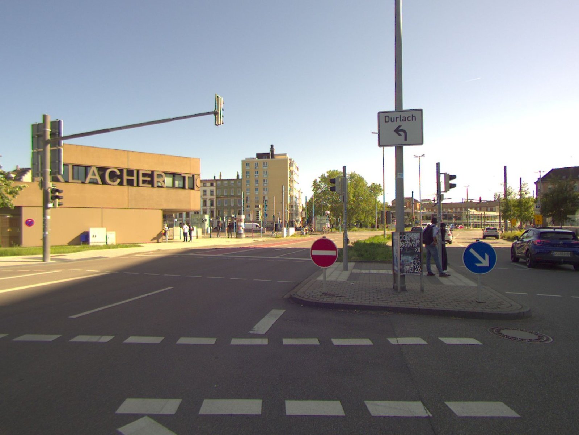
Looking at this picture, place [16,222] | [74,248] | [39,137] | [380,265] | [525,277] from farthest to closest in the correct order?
1. [16,222]
2. [74,248]
3. [39,137]
4. [380,265]
5. [525,277]

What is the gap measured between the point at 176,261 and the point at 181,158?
68.6 feet

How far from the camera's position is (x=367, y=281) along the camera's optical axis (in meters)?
8.59

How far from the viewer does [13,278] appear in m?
8.94

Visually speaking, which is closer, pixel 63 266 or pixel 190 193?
pixel 63 266

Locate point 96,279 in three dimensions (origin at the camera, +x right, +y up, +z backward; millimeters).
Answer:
(-4970, -1525, -9045)

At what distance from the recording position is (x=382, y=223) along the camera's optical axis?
42035 millimetres

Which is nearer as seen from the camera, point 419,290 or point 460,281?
point 419,290

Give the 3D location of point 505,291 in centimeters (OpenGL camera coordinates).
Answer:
(497, -165, -834)

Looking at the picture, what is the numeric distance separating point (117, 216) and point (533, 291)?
93.9 feet

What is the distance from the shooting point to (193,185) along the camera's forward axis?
1301 inches

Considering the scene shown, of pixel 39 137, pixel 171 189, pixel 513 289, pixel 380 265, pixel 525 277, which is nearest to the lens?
pixel 513 289

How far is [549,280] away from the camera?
1018cm

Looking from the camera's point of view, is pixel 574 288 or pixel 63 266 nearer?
pixel 574 288

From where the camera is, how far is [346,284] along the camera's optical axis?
8.13 m

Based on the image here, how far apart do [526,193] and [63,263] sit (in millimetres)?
42875

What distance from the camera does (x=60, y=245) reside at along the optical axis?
2253cm

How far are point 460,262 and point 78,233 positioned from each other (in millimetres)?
28272

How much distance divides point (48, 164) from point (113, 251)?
5.19 m

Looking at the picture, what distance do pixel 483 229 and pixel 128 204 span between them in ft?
147

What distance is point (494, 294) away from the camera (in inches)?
287

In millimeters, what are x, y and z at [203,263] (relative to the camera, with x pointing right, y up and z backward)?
(-3156, -1629, -13016)

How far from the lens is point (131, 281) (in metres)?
8.87
